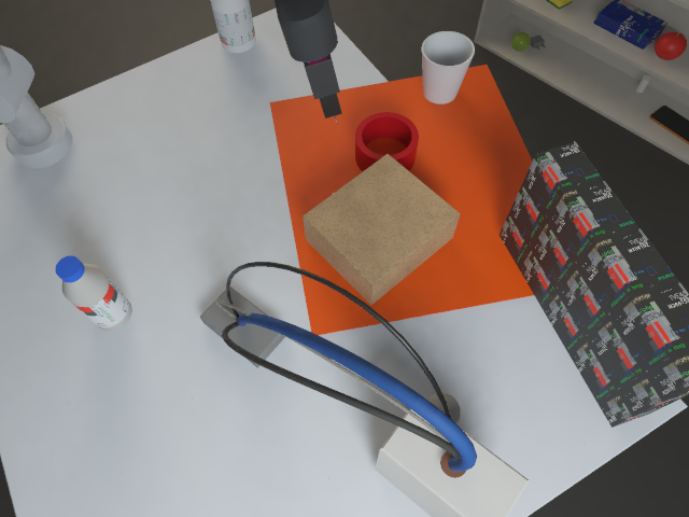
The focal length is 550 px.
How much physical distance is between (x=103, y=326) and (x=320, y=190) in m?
0.374

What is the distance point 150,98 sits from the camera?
0.954 m

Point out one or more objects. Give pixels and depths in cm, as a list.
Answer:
- box (609, 291): 59.4 cm
- bottle (94, 293): 65.8 cm
- cup (445, 53): 91.4 cm

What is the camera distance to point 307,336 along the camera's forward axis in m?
0.470

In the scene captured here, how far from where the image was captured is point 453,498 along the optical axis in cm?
50.9

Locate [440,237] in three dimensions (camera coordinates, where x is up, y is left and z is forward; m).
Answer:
(0.029, -0.132, 0.761)

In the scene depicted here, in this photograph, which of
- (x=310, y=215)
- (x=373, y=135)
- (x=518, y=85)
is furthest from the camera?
(x=518, y=85)

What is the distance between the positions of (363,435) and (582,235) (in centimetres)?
34.4

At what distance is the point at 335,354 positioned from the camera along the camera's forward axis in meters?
0.436

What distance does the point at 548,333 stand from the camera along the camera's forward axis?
2.416 feet

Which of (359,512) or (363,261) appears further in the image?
(363,261)

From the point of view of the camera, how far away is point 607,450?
0.666 m

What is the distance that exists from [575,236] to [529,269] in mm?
134

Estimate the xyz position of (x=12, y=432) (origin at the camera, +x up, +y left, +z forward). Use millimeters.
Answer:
(-224, 428, 677)

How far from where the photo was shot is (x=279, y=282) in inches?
30.55

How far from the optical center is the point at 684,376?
52.6 cm

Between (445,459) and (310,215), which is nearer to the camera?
(445,459)

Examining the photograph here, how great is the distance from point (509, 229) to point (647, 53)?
4.043ft
